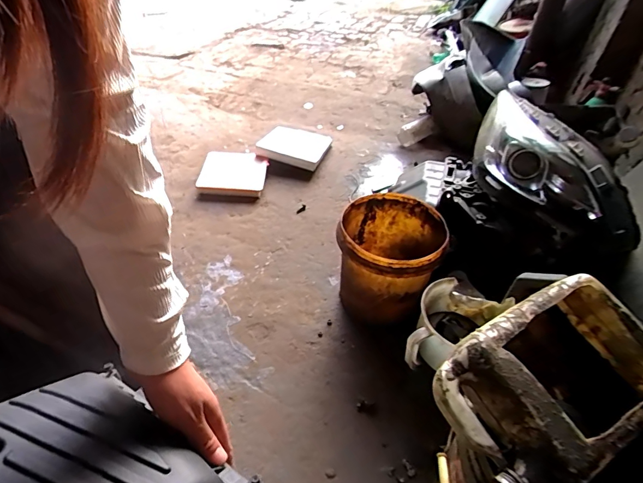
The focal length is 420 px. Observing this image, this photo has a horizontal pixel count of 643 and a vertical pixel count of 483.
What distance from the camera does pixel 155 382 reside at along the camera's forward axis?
1.162 feet

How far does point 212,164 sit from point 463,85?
1094 millimetres

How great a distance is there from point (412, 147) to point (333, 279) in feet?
3.201

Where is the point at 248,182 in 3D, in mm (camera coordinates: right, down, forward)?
(-317, -252, 1767)

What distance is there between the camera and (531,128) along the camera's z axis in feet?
3.578

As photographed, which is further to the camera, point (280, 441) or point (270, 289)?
point (270, 289)

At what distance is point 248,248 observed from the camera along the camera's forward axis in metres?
1.331

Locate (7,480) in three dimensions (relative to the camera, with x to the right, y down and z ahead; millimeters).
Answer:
(-224, 170, 286)

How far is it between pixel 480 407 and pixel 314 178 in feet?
4.108

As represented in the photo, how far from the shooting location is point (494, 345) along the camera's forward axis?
52.5cm

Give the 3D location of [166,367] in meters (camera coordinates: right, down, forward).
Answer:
(-0.134, 0.109, 0.353)

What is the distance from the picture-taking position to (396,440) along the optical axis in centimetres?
90.2

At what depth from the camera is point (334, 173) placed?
66.31 inches

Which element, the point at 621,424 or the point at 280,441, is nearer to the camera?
the point at 621,424

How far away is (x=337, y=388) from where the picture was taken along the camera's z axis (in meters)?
0.989

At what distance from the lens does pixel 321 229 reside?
1418 millimetres

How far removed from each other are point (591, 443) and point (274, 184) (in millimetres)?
1306

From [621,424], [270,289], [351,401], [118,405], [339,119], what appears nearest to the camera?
[118,405]

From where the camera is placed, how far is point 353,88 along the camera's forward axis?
2.494m

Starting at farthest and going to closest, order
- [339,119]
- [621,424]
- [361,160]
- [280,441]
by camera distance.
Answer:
1. [339,119]
2. [361,160]
3. [280,441]
4. [621,424]

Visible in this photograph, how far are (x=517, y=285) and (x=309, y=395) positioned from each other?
54.4cm

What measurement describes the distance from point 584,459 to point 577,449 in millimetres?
12

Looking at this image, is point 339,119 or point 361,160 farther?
point 339,119
